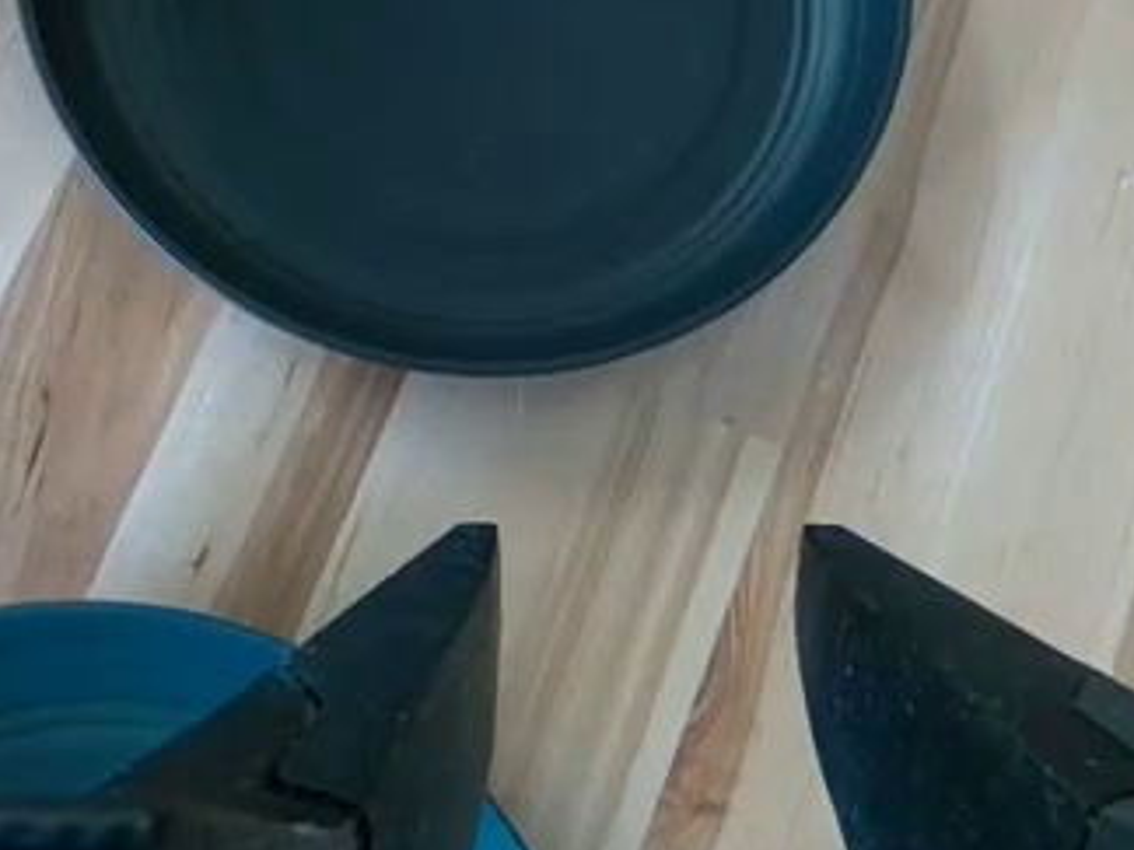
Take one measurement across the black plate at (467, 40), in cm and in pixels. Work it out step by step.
Physical size ≈ 18.8 cm
Opposite edges: (36, 59), (904, 59)
Apparent size = 904 − 36 = 868 px
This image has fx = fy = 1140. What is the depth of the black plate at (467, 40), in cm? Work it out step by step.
Depth = focal length × physical size ÷ apparent size = 1140 × 18.8 ÷ 868 = 24.7 cm
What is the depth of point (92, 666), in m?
0.219
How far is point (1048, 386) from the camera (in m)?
0.280
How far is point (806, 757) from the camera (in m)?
0.258
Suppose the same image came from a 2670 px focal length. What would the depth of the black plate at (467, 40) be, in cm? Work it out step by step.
Depth = focal length × physical size ÷ apparent size = 2670 × 18.8 ÷ 868 = 57.8 cm
